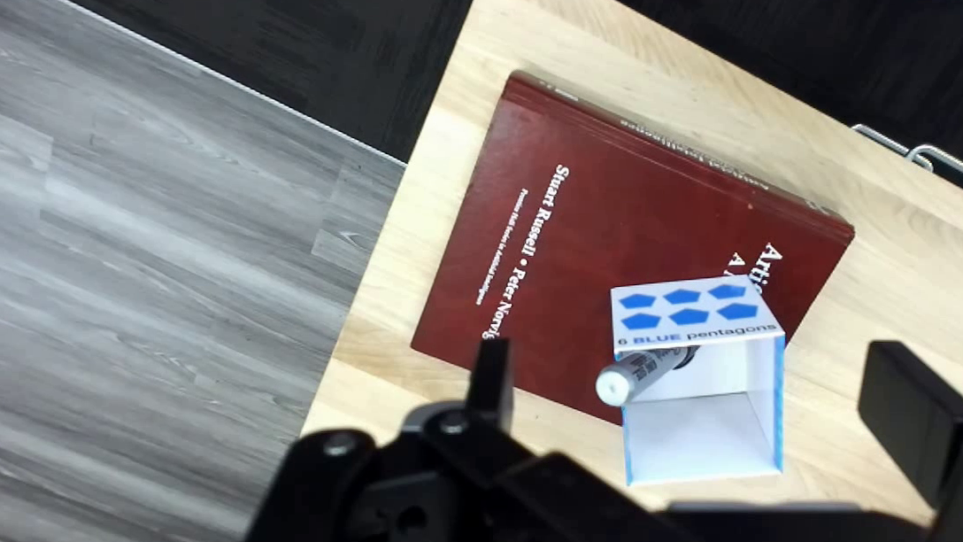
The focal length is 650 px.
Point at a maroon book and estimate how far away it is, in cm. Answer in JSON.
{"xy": [601, 207], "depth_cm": 41.6}
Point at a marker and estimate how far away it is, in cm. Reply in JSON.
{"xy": [636, 371], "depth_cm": 32.6}
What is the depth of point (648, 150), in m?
0.40
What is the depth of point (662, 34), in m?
0.41
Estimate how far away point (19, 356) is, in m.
1.52
